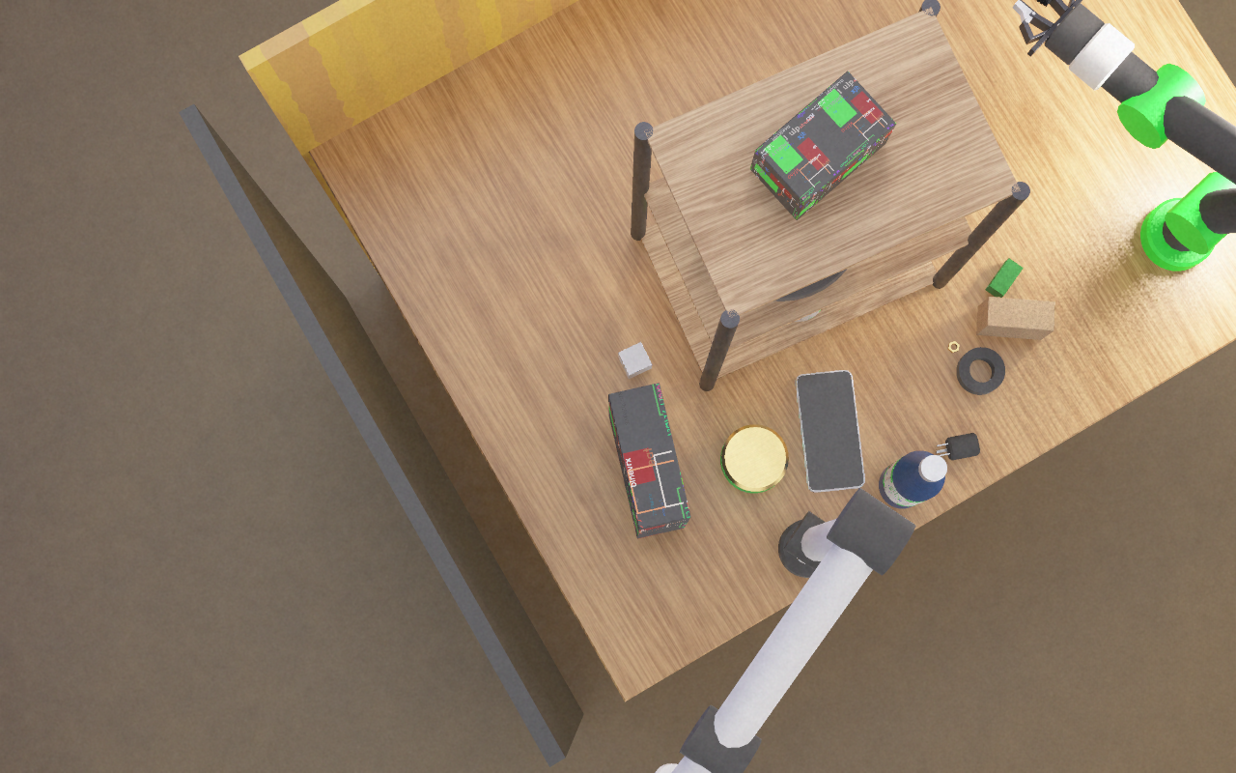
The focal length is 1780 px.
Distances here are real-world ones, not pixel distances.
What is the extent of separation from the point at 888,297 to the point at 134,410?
1493 millimetres

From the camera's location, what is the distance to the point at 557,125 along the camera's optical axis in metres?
2.34

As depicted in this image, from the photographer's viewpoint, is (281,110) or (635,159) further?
(281,110)

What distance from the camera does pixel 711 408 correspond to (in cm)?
228.4

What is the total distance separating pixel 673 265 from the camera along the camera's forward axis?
7.552 ft

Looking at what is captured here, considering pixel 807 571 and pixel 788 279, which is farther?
pixel 807 571

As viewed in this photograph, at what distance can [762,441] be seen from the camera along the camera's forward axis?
2.24 meters

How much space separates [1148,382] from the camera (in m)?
2.29

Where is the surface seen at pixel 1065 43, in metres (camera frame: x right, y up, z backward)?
(0.534, 0.408, -2.121)

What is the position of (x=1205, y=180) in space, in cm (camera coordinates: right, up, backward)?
(72.0, 25.2, -217.9)

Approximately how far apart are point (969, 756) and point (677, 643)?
1.04 meters

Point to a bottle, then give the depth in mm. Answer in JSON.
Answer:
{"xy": [912, 479], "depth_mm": 2098}

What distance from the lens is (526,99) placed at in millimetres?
2342

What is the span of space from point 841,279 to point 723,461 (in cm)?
30.8

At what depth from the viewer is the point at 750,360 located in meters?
2.28

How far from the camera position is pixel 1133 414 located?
10.373 feet

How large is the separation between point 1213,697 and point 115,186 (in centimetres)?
214.5

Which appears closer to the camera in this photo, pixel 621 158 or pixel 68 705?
pixel 621 158
